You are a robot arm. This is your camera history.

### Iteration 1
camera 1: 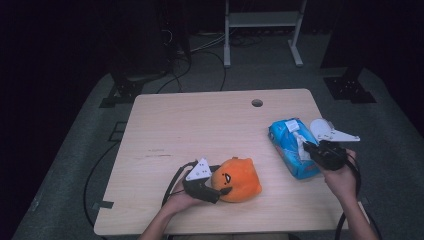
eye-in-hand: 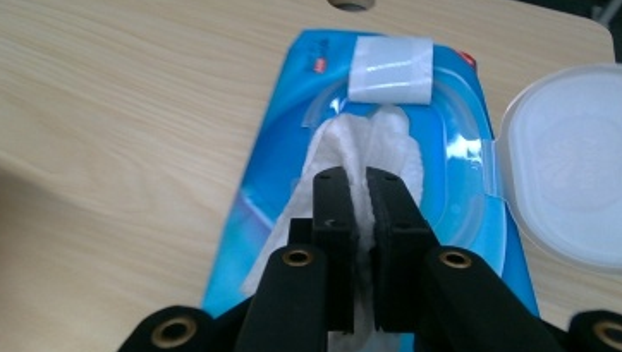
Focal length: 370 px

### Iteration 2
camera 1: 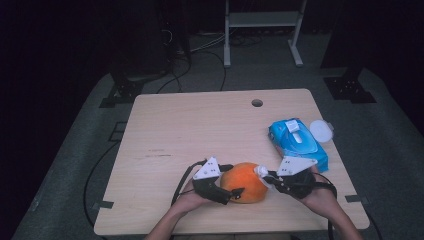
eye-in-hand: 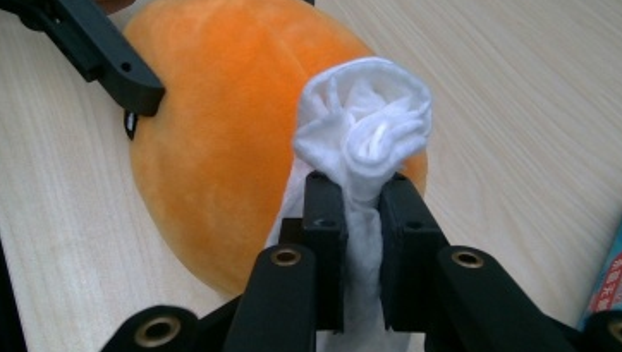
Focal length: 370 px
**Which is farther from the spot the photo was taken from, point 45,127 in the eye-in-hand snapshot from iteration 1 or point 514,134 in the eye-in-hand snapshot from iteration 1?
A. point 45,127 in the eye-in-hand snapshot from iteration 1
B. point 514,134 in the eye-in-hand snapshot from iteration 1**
A.

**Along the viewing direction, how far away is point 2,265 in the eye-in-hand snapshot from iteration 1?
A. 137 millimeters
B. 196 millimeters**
B.

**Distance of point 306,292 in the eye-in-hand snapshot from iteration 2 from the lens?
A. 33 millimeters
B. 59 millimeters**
B.

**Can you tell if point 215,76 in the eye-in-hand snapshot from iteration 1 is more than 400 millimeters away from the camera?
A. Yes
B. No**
B.

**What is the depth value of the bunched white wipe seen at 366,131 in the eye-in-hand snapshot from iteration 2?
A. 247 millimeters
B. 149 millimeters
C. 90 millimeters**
C.

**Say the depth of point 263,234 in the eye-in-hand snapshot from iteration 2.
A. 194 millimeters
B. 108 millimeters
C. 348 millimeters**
B.

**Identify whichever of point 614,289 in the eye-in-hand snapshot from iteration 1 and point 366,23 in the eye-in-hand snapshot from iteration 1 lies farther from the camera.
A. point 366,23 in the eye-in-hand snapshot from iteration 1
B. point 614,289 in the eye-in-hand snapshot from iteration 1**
A.

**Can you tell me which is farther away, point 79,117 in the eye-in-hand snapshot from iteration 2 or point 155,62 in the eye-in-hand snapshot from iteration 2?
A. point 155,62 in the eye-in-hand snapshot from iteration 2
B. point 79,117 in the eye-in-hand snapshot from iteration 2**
B.

